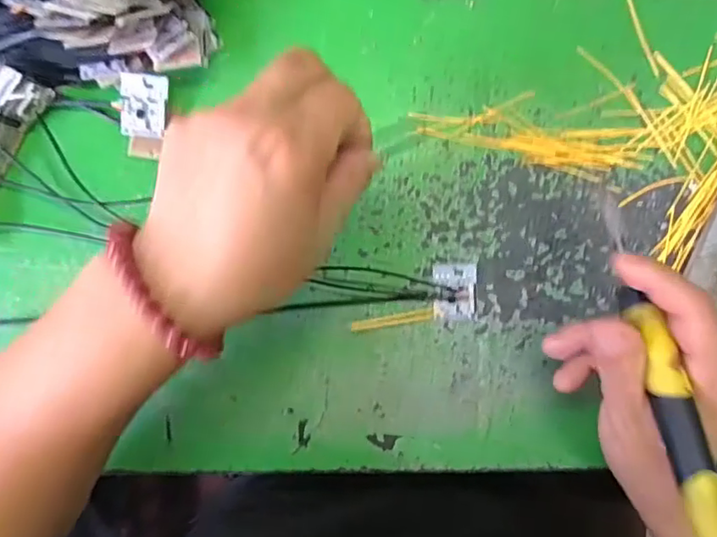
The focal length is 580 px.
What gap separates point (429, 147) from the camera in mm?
334

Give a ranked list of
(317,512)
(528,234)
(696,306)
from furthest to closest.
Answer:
(317,512), (528,234), (696,306)

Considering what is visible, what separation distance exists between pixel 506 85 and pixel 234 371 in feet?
0.741

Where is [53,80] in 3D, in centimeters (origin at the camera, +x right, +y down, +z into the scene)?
(-16.2, -10.2, 35.5)

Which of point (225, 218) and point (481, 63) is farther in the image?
point (481, 63)

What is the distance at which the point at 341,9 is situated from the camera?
34.8 cm

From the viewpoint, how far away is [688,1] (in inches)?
12.66

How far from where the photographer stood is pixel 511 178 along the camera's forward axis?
0.328 meters

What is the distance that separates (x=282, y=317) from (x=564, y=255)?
16.4cm

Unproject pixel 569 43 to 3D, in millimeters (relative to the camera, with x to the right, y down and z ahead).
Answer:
(124, -132, 330)

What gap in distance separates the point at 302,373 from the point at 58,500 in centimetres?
12.3

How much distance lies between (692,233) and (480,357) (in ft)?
0.468

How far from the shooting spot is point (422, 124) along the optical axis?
1.099ft

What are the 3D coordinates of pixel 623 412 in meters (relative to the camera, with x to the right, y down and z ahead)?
(0.119, 0.065, 0.244)

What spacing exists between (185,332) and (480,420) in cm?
17.2

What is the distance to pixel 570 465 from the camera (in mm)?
314

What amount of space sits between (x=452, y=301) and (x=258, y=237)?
0.453 ft

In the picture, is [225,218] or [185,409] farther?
[185,409]

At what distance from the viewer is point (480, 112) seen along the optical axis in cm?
33.1

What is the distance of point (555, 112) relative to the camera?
1.067ft

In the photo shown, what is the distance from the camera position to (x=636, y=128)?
0.318 meters

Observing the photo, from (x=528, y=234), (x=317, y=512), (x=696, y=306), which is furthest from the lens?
(x=317, y=512)

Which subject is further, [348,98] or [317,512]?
[317,512]
